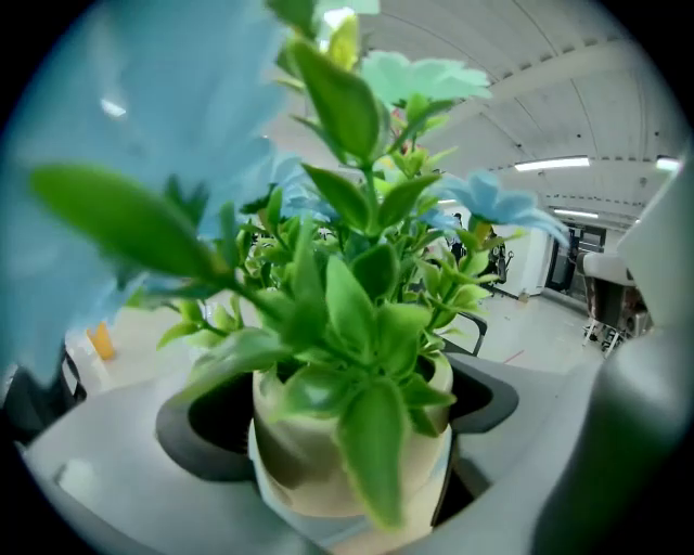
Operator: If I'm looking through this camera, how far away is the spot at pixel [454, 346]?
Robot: 0.83 meters.
